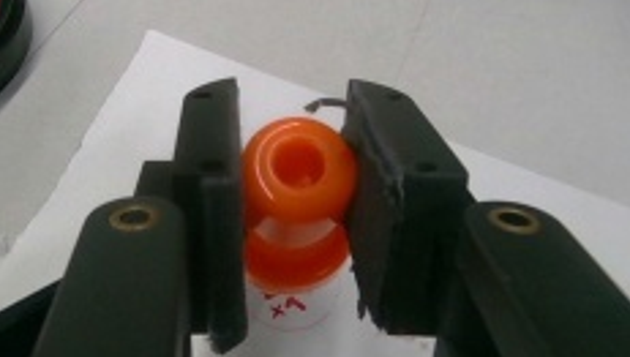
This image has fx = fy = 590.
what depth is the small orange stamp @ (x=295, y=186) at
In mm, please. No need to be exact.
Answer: 101 millimeters
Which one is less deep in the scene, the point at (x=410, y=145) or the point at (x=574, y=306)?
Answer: the point at (x=574, y=306)
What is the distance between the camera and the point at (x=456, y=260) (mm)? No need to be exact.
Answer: 80 millimeters
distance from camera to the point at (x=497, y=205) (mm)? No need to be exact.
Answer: 81 millimeters
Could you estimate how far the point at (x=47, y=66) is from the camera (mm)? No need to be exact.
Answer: 151 millimeters
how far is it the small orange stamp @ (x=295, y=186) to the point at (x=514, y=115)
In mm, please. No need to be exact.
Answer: 96 millimeters
